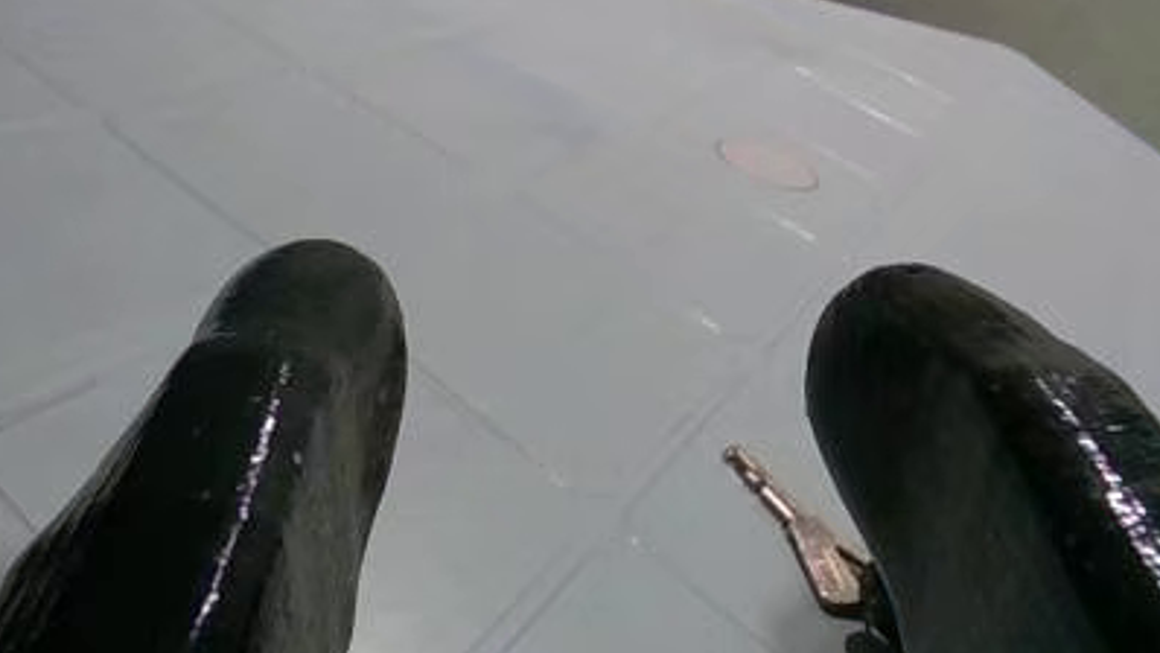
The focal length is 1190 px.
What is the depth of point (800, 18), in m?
0.850
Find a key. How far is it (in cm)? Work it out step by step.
Location: (837, 572)
Edge pixels: (729, 468), (867, 606)
Size in pixels = √((867 − 729)² + (606 − 468)²) = 195 px
Real size ≈ 5.0 cm
Distance = focal length × real size ÷ size in pixels = 1190 × 5.0 ÷ 195 = 30.5 cm
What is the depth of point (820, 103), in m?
0.672
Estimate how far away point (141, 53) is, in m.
0.459
